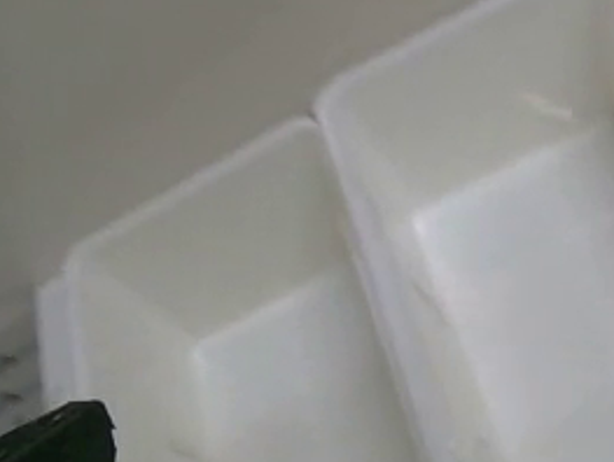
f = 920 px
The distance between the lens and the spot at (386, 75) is 414 millimeters.
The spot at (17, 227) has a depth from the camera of 557 millimeters.
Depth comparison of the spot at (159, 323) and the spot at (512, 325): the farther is the spot at (159, 323).
